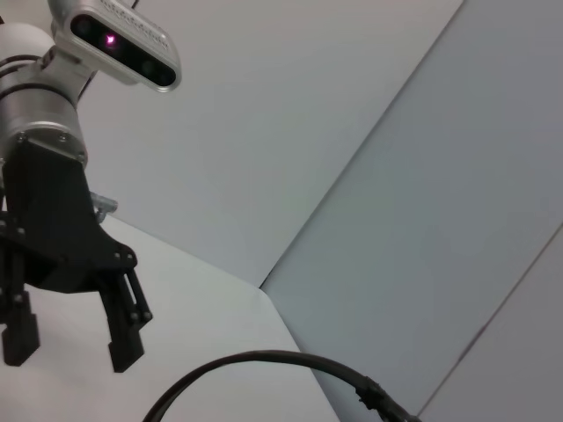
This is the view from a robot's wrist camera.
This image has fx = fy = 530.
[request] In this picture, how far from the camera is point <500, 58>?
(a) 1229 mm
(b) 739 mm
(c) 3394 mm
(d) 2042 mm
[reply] (b) 739 mm
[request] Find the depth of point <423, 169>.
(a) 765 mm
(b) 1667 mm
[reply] (a) 765 mm
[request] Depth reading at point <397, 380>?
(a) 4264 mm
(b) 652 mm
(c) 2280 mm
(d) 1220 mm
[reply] (b) 652 mm
